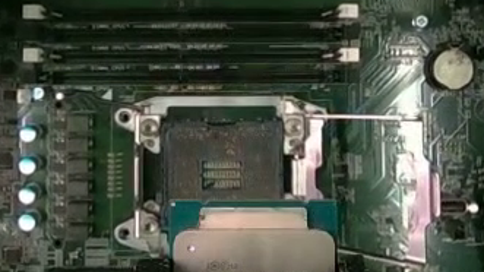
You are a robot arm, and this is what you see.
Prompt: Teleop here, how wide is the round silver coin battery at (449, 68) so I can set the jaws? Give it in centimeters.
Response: I'd say 2.2 cm.

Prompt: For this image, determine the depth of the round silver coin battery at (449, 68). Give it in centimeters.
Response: Approximately 28.2 cm.

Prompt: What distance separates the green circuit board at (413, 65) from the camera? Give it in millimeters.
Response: The green circuit board at (413, 65) sits about 287 mm away.

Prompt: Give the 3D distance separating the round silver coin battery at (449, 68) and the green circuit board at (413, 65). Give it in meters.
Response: The distance is about 0.017 m.

